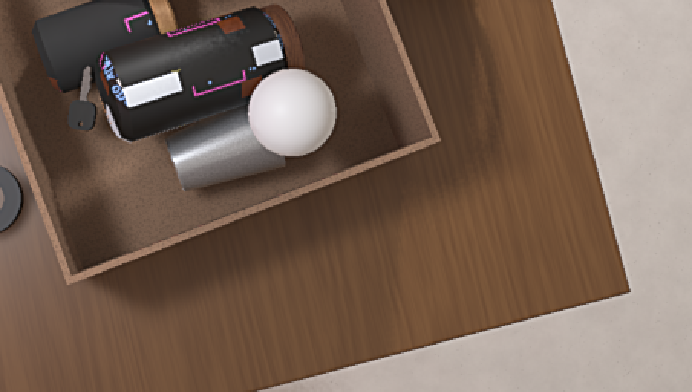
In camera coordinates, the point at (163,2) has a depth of 84 centimetres.
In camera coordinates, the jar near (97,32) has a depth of 83 centimetres.
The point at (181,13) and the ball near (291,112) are 19 centimetres apart.
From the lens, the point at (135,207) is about 89 centimetres away.
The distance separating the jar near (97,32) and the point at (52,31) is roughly 4 centimetres.
